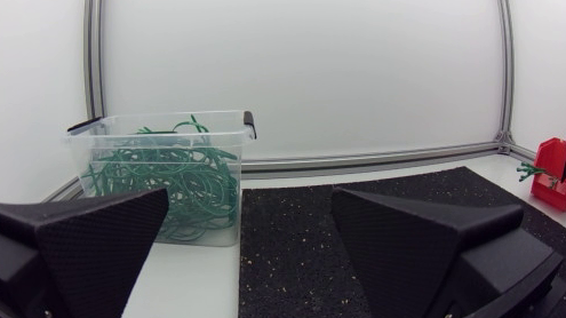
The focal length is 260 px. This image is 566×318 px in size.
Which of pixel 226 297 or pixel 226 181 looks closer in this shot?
pixel 226 297

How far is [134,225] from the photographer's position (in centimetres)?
7.5

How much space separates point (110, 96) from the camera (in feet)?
1.763

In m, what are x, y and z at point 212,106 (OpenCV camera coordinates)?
(-0.167, -0.122, 0.588)

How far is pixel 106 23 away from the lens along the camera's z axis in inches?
18.60

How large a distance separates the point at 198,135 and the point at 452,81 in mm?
762

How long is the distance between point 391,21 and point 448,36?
22.6 centimetres

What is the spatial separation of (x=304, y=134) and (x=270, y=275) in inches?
16.04

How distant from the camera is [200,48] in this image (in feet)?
1.763

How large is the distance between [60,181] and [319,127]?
2.037 ft

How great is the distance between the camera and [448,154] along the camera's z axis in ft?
2.265

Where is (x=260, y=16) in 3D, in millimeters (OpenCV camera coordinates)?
(-46, -327, 532)

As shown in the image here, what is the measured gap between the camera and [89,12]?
16.42 inches

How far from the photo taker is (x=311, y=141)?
651 millimetres

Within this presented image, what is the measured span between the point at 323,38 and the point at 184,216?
496 millimetres

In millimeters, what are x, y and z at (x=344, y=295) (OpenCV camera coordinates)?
(73, 155, 260)

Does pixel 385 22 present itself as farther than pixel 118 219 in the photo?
Yes

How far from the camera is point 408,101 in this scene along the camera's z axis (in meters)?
0.656

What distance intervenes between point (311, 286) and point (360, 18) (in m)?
0.594

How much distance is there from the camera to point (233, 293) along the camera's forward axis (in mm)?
273

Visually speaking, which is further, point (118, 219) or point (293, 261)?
point (293, 261)

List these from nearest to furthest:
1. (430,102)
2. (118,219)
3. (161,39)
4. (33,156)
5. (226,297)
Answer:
(118,219), (226,297), (33,156), (161,39), (430,102)

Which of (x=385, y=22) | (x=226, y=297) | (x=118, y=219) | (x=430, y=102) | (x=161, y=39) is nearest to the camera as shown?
(x=118, y=219)
